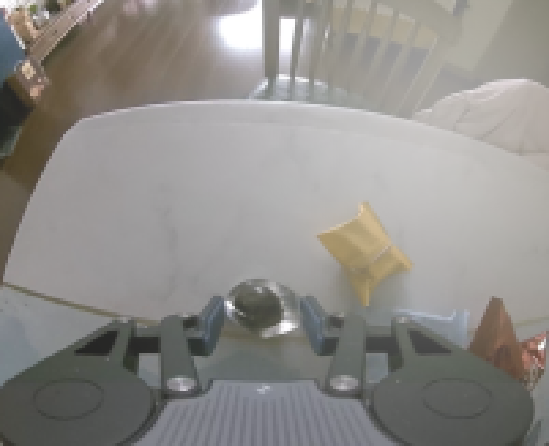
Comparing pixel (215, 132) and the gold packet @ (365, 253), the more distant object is pixel (215, 132).
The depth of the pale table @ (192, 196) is 7.5 inches.
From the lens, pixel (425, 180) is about 8.1 inches away.
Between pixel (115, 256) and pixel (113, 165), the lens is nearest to pixel (115, 256).
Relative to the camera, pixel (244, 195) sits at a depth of 7.6 inches.
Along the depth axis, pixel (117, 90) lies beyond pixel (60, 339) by 44.5 inches.
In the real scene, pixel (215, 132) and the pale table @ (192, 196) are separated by 2.3 inches, point to point.
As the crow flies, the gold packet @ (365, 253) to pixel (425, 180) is 4.1 inches.
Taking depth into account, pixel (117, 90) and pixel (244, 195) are 62.0 inches apart.
